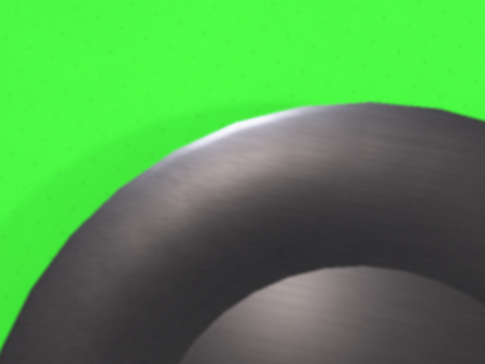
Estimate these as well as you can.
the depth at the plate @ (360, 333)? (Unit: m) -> 0.219 metres
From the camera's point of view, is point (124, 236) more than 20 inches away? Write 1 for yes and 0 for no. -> 0
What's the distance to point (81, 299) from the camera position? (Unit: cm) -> 21.4 centimetres
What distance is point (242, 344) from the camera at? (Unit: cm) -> 22.0 centimetres
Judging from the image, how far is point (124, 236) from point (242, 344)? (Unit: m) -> 0.056 metres
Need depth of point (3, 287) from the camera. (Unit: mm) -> 230 millimetres
